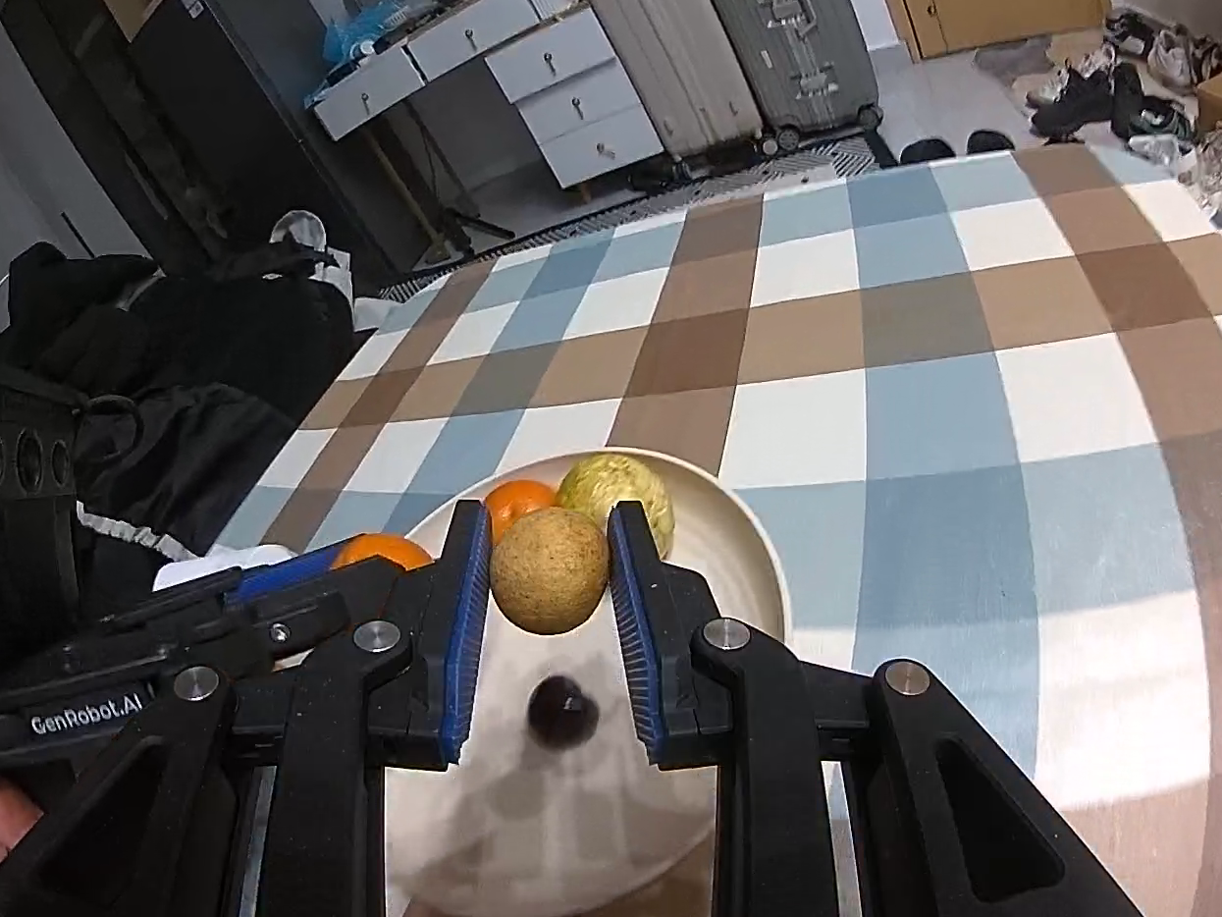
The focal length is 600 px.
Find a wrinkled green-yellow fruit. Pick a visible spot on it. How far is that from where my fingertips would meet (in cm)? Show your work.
Where the fingertips would meet: at (550, 539), depth: about 12.9 cm
Wrinkled green-yellow fruit: at (597, 482), depth: about 22.3 cm
Forward = object depth - fingertip depth = 22.3 - 12.9 = 9.4 cm
Right of the fingertips: about 1.8 cm
Down from the fingertips: about 0.4 cm
Distance = sqrt(forward^2 + right^2 + down^2) = sqrt(9.4^2 + 1.8^2 + 0.4^2) = 9.6 cm
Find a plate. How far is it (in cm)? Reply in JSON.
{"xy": [526, 832], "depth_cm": 16.9}
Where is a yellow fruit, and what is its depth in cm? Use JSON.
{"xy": [548, 562], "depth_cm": 11.7}
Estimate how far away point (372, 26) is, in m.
1.891
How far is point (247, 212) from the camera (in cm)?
223.5
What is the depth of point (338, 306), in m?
0.907
